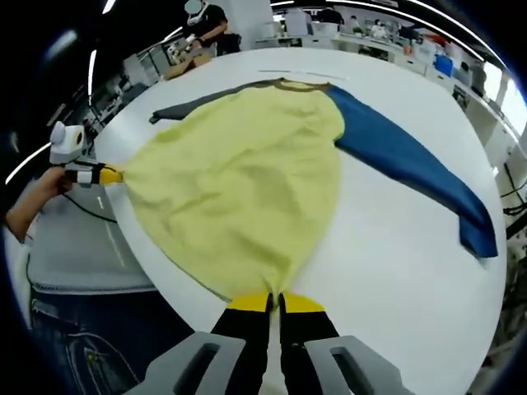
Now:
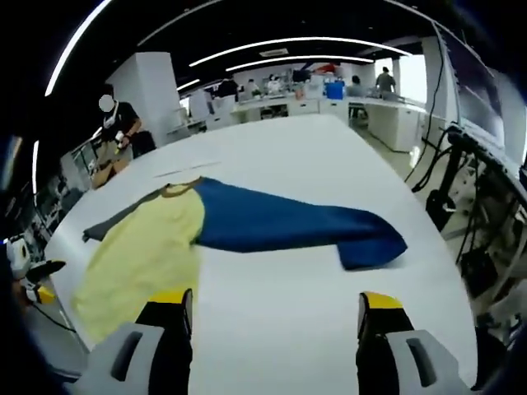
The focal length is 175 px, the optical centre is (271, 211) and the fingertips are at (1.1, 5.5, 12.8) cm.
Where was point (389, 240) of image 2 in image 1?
[488, 239]
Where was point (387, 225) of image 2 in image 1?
[491, 226]
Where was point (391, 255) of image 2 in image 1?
[486, 253]
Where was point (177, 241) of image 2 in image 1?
[313, 135]
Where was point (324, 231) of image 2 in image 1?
[456, 200]
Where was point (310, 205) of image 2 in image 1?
[443, 166]
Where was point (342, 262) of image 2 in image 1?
[461, 236]
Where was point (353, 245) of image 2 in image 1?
[469, 227]
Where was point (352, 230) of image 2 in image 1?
[471, 213]
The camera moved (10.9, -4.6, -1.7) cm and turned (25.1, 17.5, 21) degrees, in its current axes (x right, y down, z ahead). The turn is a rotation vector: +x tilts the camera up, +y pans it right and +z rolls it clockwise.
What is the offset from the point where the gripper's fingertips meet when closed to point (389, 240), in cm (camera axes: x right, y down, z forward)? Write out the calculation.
In image 1: (488, 239)
Lens distortion: too large to triangulate
Estimated depth ≈ 17.6 cm
Right of the camera ≈ 14.4 cm
Down from the camera ≈ 3.5 cm
Offset = (right, down, depth) − fingertips = (14.4, 3.5, 17.6) − (1.1, 5.5, 12.8) = (13.3, -2.0, 4.8) cm
Would the fingertips close on that exact spot? no
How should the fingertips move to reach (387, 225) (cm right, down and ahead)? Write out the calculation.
In image 1: (491, 226)
Lens distortion: too large to triangulate
Estimated depth ≈ 19.3 cm
Right of the camera ≈ 15.2 cm
Down from the camera ≈ 1.8 cm
Offset = (right, down, depth) − fingertips = (15.2, 1.8, 19.3) − (1.1, 5.5, 12.8) = (14.1, -3.7, 6.5) cm
Would the fingertips close on that exact spot? no
